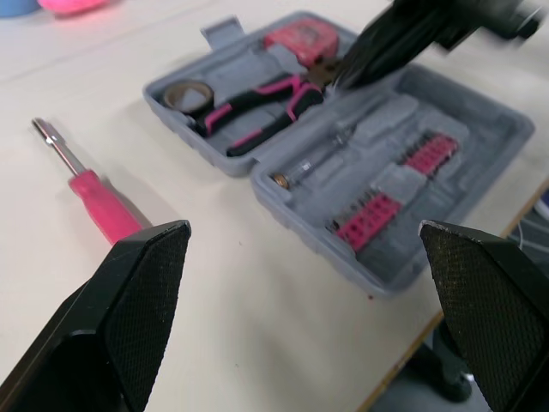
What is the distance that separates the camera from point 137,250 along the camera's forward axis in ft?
0.237

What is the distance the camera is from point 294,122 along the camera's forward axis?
0.259 m

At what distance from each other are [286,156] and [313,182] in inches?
1.01

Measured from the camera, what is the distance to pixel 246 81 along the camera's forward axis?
0.299 meters

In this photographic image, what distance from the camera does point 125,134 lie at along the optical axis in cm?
27.1

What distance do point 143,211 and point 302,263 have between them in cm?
11.2

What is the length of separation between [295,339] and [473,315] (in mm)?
120

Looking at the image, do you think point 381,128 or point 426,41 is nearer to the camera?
point 426,41

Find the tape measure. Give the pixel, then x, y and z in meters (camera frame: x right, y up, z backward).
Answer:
(297, 39), at (0.022, 0.156, -0.318)

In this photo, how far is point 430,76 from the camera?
0.939 ft

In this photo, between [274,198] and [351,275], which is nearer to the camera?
[351,275]

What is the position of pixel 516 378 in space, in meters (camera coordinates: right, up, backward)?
(0.045, -0.033, -0.062)

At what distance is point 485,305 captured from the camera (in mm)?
72

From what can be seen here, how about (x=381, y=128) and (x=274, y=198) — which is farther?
(x=381, y=128)

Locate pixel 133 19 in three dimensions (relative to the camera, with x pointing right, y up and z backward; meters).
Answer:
(-0.160, 0.211, -0.382)

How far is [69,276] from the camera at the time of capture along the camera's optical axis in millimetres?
200

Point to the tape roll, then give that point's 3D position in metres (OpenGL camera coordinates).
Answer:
[184, 92], at (-0.076, 0.096, -0.288)

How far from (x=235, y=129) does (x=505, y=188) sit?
0.669 ft

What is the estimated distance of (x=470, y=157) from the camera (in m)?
0.244

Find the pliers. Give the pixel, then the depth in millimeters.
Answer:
[250, 99], 273 millimeters
